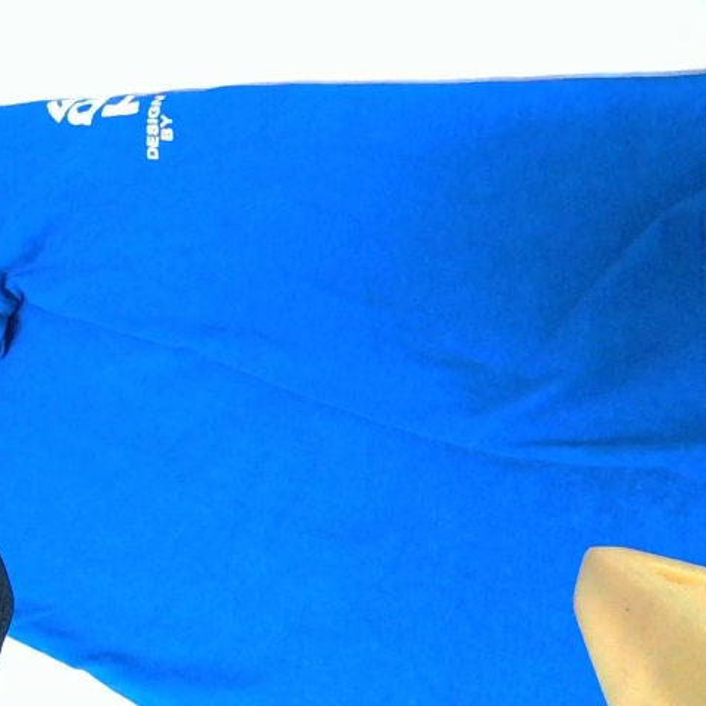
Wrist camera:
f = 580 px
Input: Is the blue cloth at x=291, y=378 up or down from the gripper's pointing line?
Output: Down.
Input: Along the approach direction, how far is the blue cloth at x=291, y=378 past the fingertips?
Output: 0.17 m.
